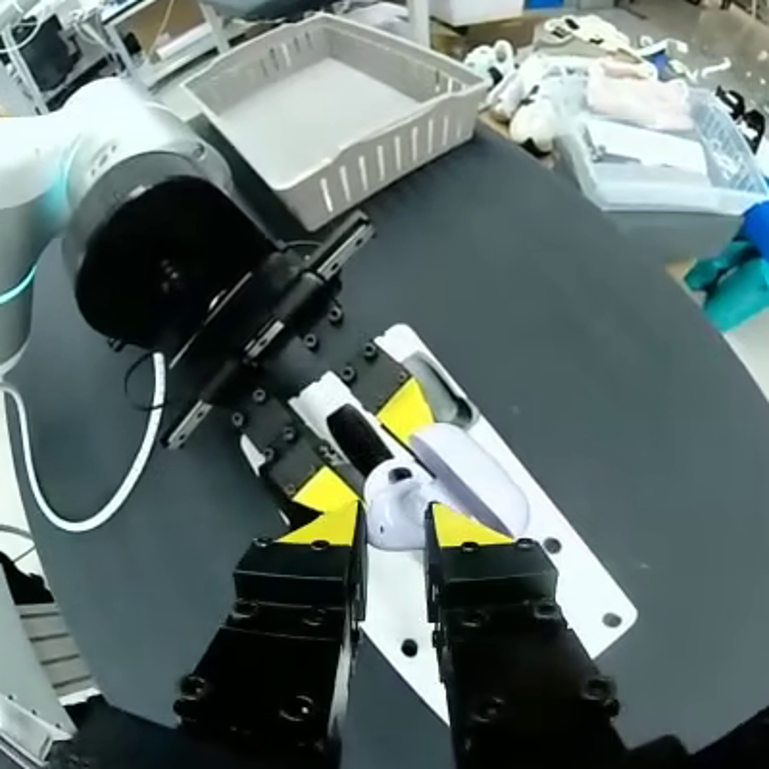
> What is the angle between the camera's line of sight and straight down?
~19°.
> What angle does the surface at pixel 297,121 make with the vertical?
~89°.
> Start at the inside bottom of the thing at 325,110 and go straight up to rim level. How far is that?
~8.0 cm.
